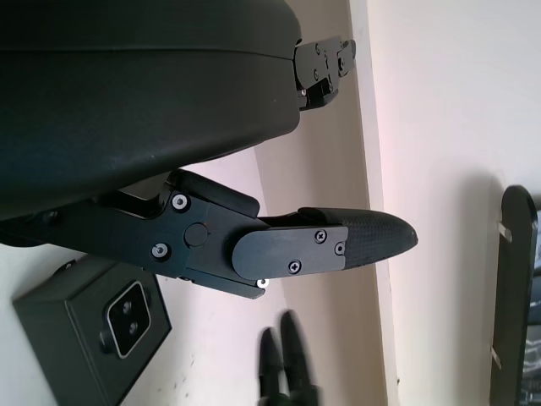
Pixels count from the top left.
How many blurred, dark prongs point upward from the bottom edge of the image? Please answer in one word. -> Two
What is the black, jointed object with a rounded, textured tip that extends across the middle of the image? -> It is a finger of a robotic gripper.
Check which of the box at (x=76, y=346) and the spot at (x=411, y=260) is farther from the camera. -> the spot at (x=411, y=260)
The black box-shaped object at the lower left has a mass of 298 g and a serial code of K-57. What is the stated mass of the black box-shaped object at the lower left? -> 298 g
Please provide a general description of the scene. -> Black robotic gripper parts occupy the upper left and centre of the view, against pale surfaces with a beige band running between them. A black box-shaped object is at the lower left, and blurred dark prongs appear at the bottom. Part of a dark-rimmed object is visible at the right edge.
